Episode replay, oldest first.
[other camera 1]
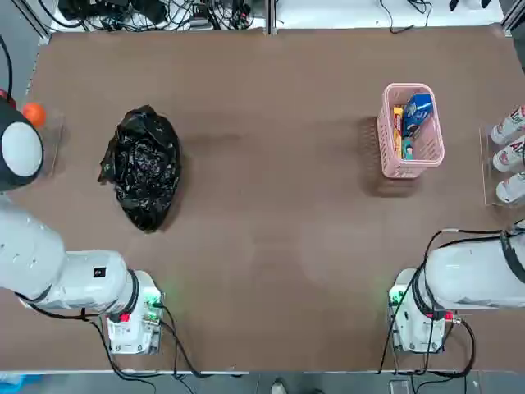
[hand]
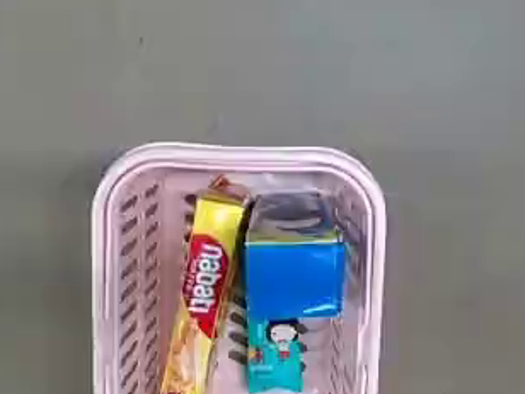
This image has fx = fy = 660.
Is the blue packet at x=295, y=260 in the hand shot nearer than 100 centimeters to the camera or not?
yes
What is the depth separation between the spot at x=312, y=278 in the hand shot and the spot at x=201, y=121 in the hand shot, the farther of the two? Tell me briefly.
That's about 16.0 centimeters.
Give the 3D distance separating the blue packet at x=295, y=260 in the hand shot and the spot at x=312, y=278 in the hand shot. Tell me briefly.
Around 1.7 centimeters.
